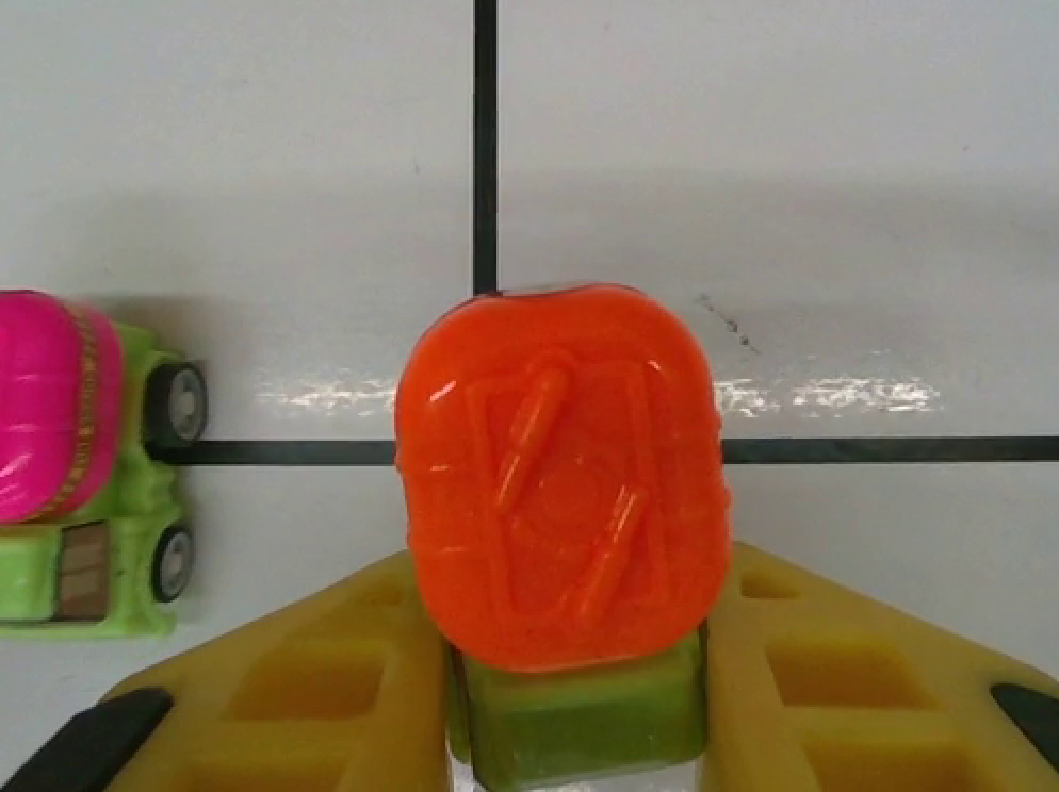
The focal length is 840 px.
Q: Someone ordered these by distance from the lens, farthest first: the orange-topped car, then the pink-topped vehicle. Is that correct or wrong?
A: wrong
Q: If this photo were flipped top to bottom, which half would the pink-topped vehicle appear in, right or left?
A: left
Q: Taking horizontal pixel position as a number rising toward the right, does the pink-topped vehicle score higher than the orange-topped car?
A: no
